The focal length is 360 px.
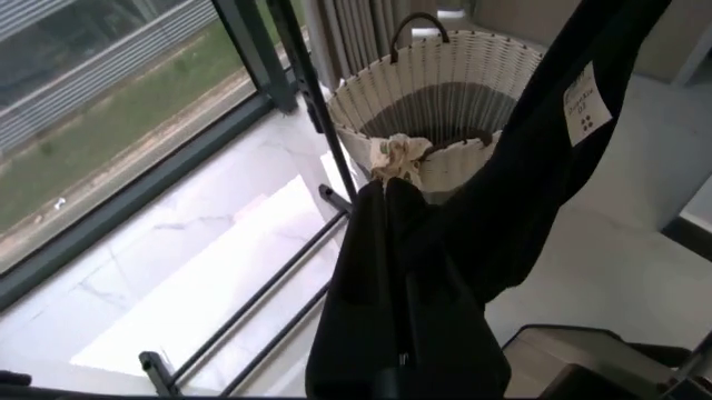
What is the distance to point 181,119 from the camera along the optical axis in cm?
140.9

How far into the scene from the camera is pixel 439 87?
1.005 metres

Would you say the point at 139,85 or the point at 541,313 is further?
the point at 139,85

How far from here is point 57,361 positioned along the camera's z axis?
1.113 meters

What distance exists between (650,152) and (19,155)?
1961mm

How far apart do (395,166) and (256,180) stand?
83.0 centimetres

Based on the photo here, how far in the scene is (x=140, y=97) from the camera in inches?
49.91

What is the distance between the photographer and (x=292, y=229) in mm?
1226

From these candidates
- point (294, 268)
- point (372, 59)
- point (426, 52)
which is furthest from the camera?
point (372, 59)

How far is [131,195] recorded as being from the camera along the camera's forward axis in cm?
137.0

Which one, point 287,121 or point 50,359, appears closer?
point 50,359

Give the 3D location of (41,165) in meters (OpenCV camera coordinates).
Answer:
(-0.992, -0.123, 1.175)

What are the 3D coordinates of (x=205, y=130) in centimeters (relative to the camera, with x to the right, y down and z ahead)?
(-58.8, -29.4, 148.5)

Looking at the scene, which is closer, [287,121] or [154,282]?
[154,282]

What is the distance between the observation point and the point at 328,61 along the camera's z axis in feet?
4.598

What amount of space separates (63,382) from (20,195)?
23.94 inches

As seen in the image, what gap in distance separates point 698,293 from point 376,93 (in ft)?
3.116

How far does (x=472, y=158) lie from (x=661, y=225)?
691 mm

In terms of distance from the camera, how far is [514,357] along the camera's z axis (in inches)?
26.43

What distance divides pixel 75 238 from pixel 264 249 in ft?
2.316

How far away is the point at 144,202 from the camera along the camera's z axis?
138.5 cm

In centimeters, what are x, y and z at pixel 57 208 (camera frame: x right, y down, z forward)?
(-102.4, 1.9, 127.7)

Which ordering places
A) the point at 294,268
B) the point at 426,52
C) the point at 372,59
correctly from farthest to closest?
the point at 372,59 > the point at 294,268 > the point at 426,52
